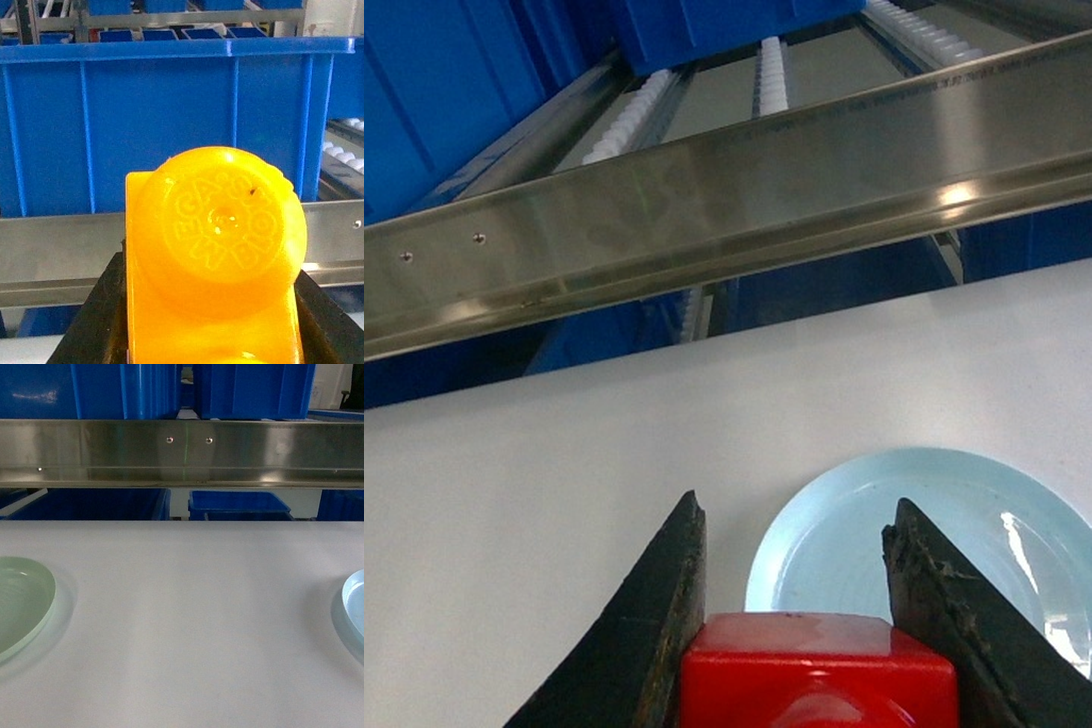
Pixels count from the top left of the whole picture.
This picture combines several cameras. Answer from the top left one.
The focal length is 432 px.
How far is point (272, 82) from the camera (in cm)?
39.2
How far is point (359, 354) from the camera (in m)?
0.07
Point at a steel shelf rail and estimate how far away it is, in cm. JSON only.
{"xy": [65, 247], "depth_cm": 42.2}
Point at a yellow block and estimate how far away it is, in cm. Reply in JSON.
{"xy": [219, 281], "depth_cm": 6.6}
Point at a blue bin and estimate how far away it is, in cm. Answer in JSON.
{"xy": [161, 112], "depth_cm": 39.1}
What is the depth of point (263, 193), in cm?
6.9
